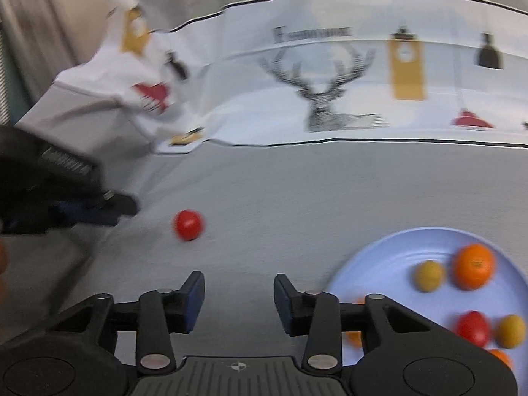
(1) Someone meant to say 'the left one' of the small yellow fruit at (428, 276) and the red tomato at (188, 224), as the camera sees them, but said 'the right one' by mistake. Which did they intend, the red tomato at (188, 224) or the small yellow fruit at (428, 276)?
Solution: The red tomato
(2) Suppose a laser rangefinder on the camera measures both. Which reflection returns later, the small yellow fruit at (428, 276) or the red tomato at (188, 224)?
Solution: The red tomato
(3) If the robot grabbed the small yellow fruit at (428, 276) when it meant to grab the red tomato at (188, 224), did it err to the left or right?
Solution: Right
